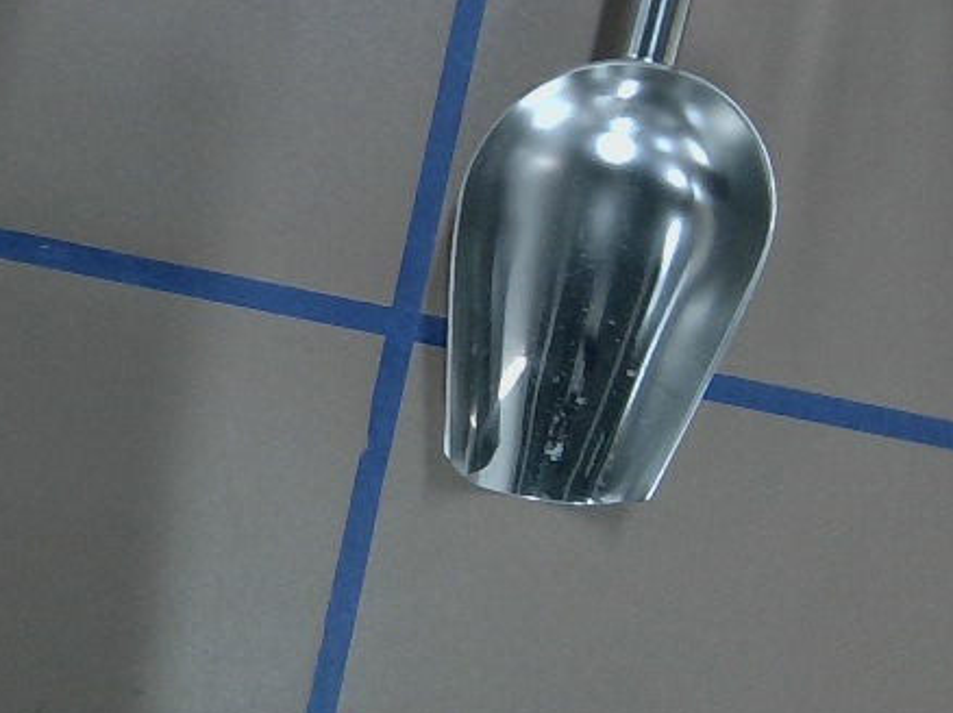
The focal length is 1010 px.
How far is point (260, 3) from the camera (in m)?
0.343
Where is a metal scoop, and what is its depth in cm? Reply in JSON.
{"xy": [619, 196], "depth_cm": 30.5}
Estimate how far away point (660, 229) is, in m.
0.307
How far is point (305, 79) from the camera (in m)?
0.343
